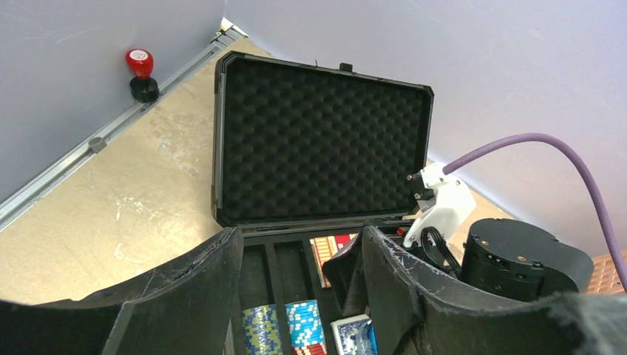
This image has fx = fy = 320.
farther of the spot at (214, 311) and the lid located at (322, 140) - the lid located at (322, 140)
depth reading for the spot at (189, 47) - 594mm
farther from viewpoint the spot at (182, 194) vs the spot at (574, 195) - the spot at (574, 195)
